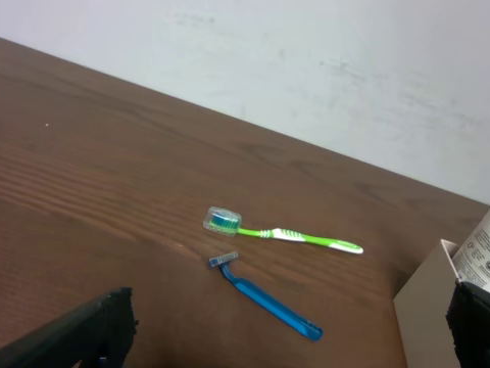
**How far to the left or right of where the gripper is pointing is the blue razor? Reply in plain English.**
Roughly 0.5 inches right.

**From the wrist camera view, is the green toothbrush on the gripper's left side?**
yes

**how far is the green toothbrush in front of gripper along the direction its pointing
Reply in plain English.**
8.6 inches in the pointing direction.

